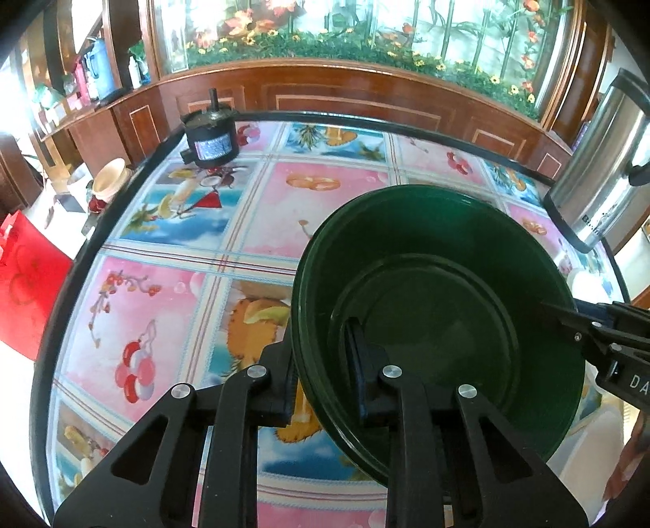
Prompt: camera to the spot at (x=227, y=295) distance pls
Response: 167 mm

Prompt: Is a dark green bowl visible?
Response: yep

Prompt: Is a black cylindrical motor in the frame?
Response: yep

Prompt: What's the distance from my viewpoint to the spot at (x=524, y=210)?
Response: 251 mm

